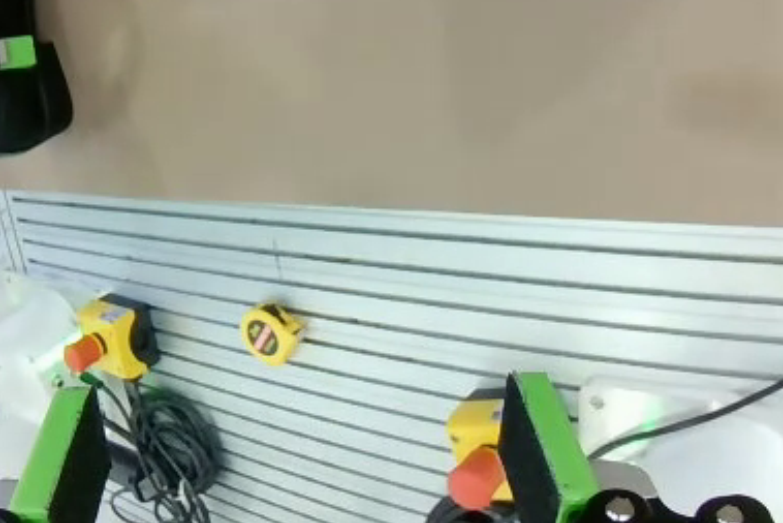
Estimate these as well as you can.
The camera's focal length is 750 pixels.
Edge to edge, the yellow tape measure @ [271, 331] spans 5.9 cm.
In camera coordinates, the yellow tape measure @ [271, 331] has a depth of 72.4 cm.
